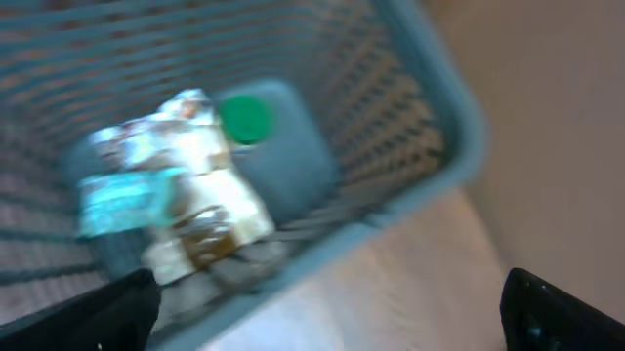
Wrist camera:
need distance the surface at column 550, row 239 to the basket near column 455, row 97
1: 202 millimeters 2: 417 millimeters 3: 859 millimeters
2
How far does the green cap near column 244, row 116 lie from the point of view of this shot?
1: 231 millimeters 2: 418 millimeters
2
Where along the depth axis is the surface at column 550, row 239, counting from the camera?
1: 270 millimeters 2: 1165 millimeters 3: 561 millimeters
3
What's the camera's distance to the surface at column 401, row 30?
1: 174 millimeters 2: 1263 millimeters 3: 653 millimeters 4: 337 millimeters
4
